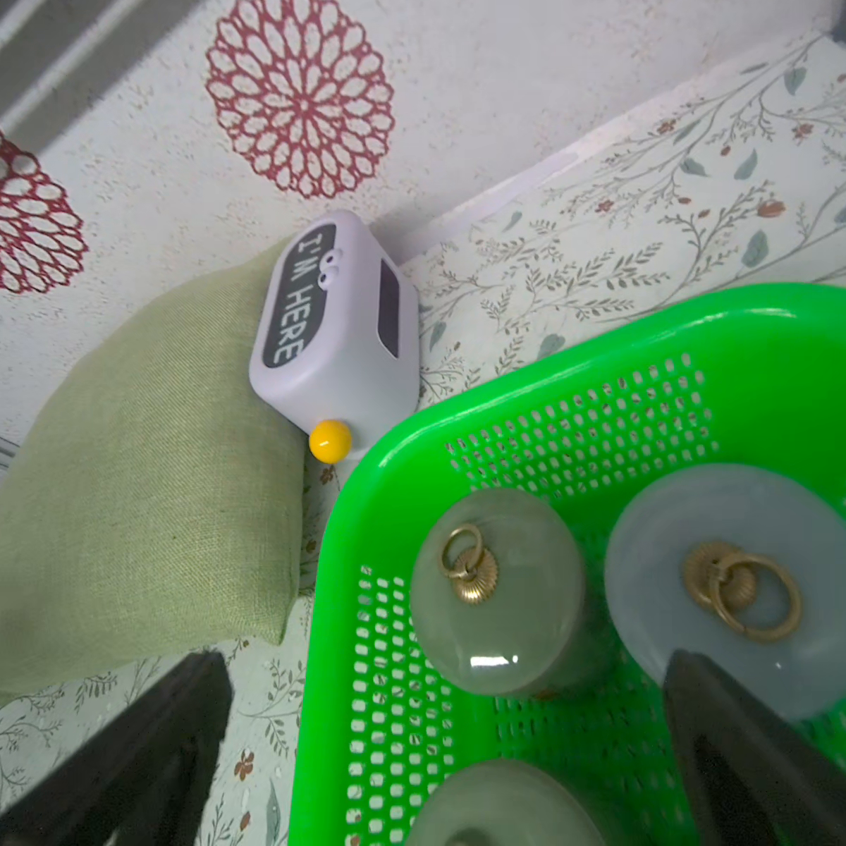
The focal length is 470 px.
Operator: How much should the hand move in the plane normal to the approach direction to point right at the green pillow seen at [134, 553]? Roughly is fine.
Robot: Left 219 mm and down 140 mm
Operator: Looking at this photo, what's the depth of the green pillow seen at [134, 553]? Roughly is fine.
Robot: Roughly 329 mm
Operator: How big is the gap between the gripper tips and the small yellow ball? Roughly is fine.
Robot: Roughly 263 mm
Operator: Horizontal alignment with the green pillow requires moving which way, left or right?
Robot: Left
